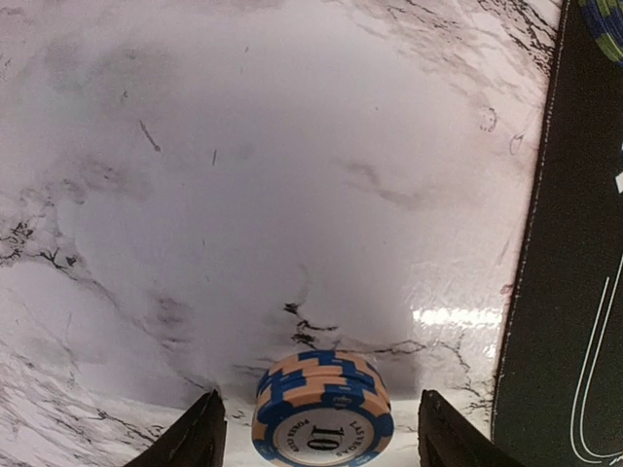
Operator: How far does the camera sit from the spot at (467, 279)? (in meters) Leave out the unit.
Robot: 0.084
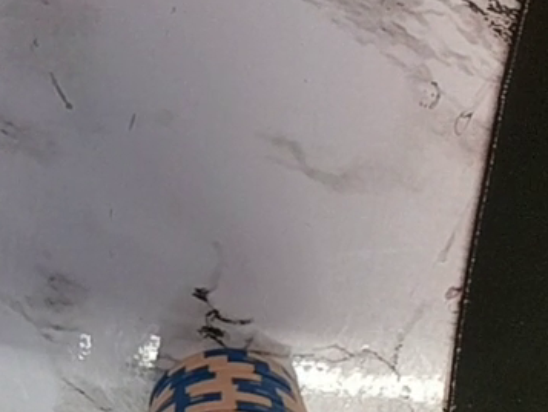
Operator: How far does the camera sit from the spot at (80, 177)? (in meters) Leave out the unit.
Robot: 0.109
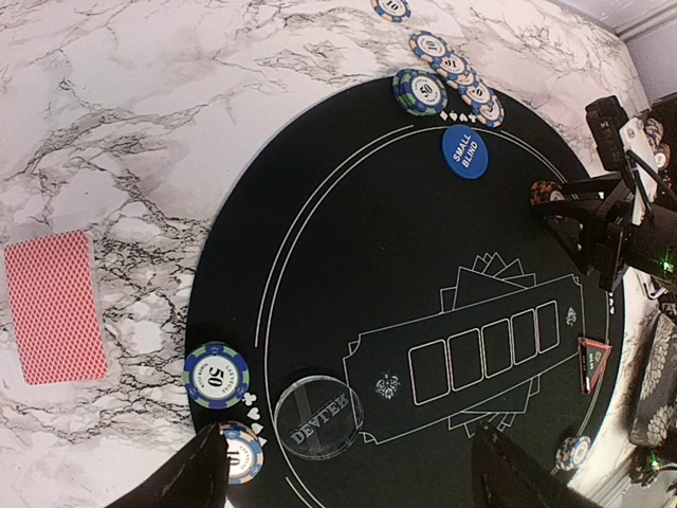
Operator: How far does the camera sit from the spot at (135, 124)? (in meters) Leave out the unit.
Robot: 0.202
